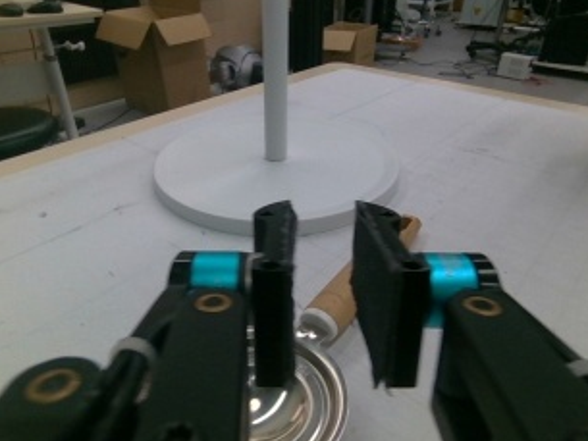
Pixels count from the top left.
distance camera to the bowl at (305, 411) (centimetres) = 17
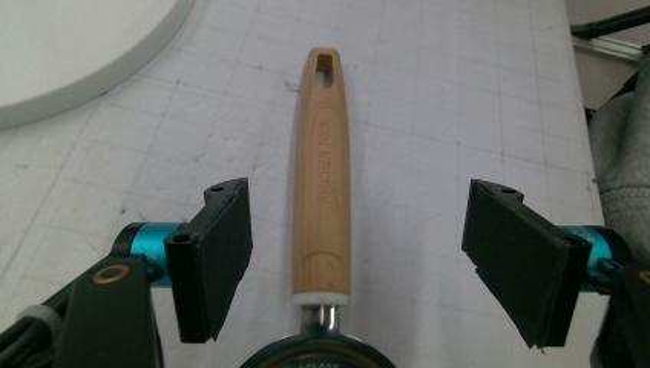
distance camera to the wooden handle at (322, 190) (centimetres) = 13
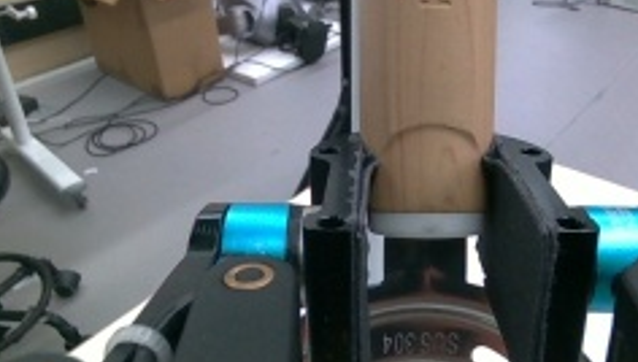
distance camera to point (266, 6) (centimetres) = 249
